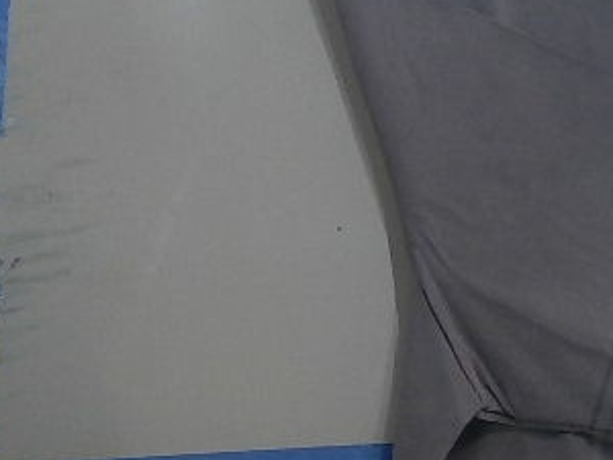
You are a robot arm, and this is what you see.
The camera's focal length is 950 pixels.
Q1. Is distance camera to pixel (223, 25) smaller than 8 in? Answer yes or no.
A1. No.

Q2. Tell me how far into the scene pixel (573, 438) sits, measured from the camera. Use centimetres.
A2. 36.0 cm.

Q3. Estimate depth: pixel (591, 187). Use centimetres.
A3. 41.3 cm.

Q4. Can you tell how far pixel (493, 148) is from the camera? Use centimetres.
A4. 42.0 cm.

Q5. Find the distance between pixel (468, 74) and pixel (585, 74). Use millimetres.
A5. 55 mm.

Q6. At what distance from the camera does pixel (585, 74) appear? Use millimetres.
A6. 443 mm.

